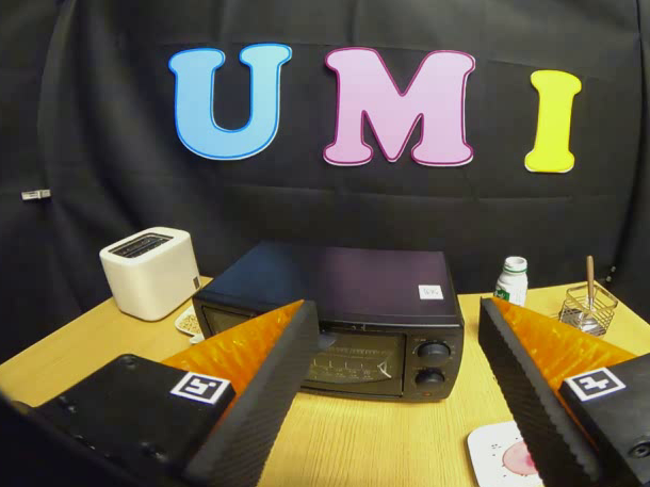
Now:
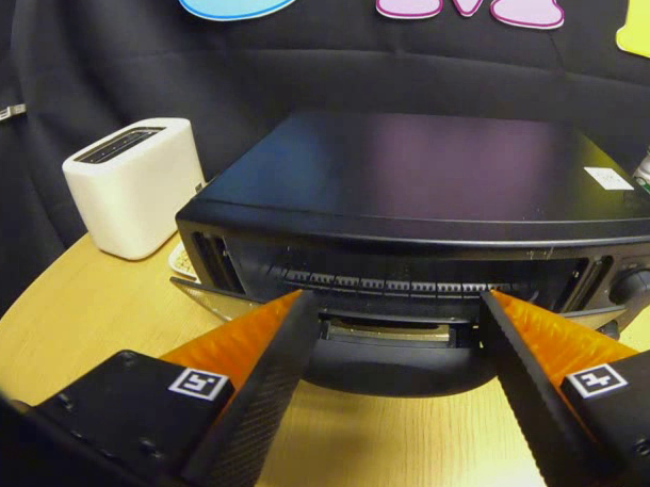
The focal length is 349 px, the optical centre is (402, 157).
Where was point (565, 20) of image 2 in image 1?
[474, 156]
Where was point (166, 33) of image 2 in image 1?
[169, 159]
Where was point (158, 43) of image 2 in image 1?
[164, 167]
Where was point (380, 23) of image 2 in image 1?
[328, 169]
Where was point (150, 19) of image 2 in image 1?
[156, 144]
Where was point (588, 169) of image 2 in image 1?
[421, 287]
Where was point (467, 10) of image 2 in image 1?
[392, 156]
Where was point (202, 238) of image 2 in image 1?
[205, 310]
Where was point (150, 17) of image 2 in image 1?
[156, 142]
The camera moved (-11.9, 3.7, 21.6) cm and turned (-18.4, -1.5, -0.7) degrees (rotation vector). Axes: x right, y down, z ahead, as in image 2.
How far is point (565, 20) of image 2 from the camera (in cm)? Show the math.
Match in image 1: (474, 156)
Lens distortion: too large to triangulate
Depth ~ 60.1 cm
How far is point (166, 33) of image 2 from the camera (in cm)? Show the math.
Match in image 1: (169, 159)
Lens distortion: too large to triangulate
Depth ~ 52.6 cm
